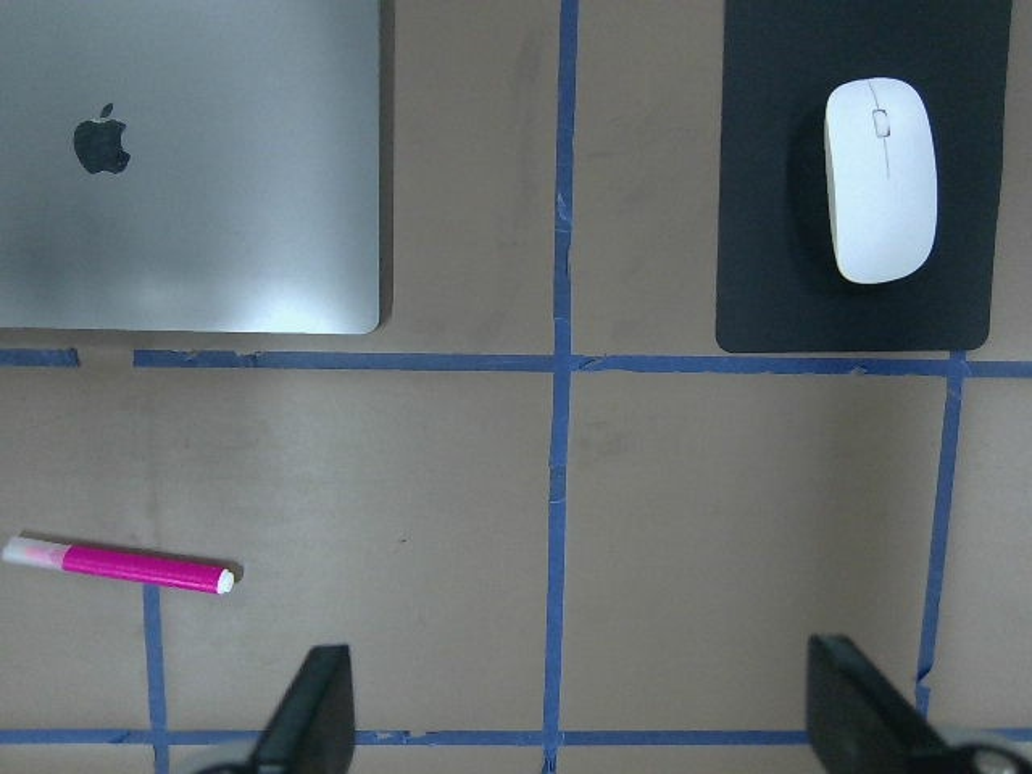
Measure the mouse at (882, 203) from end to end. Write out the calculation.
Physical span ≈ 11.2 cm
Opposite edges: (875, 77), (887, 280)
Span in pixels = √((887 - 875)² + (280 - 77)²) = 203 px
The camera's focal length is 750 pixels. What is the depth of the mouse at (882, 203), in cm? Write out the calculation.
Distance = focal length · physical span / span in pixels = 750 · 11.2 / 203 = 41.4 cm
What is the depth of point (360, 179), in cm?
41.5
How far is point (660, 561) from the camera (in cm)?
46.0
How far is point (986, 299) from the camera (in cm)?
44.2
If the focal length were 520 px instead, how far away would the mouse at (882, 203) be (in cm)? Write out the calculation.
Distance = focal length · physical span / span in pixels = 520 · 11.2 / 203 = 28.7 cm
